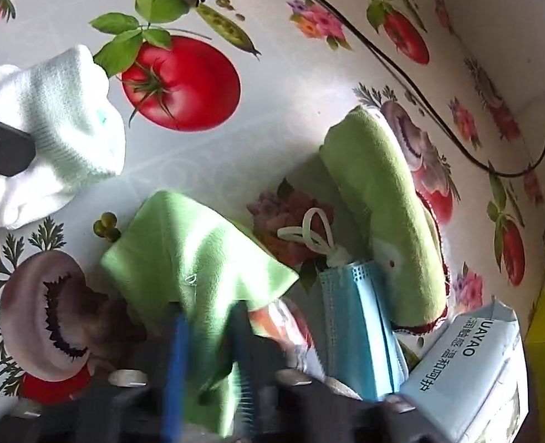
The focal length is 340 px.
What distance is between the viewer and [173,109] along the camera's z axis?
0.548 feet

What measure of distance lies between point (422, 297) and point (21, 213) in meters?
0.180

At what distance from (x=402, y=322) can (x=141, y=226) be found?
0.428 feet

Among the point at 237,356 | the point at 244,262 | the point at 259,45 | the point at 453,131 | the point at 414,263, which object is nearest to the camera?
the point at 237,356

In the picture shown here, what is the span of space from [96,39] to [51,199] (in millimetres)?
105

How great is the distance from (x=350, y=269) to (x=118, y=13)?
0.647 feet

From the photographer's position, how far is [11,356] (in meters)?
0.106

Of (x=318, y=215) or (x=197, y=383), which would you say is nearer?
(x=197, y=383)

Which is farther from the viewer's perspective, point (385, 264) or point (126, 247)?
point (385, 264)

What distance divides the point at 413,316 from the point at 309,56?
178mm

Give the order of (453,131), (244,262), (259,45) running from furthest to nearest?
(453,131)
(259,45)
(244,262)

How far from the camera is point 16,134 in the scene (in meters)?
0.091

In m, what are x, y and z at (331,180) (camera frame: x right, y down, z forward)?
(0.035, -0.024, 0.199)

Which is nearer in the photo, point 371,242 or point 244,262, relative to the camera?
point 244,262

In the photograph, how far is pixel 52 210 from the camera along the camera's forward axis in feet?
0.399

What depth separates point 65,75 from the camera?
0.333 feet

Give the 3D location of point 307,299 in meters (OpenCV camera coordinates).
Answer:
(0.019, 0.040, 0.174)

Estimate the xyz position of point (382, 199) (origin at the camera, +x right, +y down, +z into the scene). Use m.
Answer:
(0.052, -0.010, 0.154)

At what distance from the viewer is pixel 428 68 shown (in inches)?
11.78

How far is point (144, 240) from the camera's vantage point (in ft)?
0.417

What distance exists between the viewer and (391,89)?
0.835 ft

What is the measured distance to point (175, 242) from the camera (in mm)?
119

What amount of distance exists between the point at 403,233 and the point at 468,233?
151 millimetres
